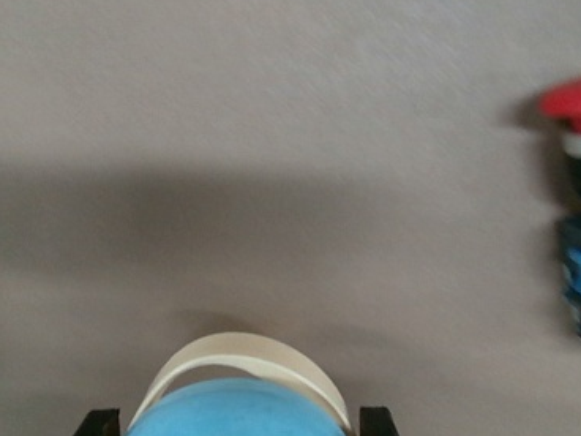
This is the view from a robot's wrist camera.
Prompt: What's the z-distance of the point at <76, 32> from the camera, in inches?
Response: 6.7 in

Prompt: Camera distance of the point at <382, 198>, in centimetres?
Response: 17.9 cm

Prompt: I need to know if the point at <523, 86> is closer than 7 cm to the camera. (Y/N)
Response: N

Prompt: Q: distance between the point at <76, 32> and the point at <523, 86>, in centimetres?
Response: 12.7 cm

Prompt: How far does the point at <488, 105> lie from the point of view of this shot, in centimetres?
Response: 17.5 cm

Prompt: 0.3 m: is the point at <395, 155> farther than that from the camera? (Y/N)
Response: N

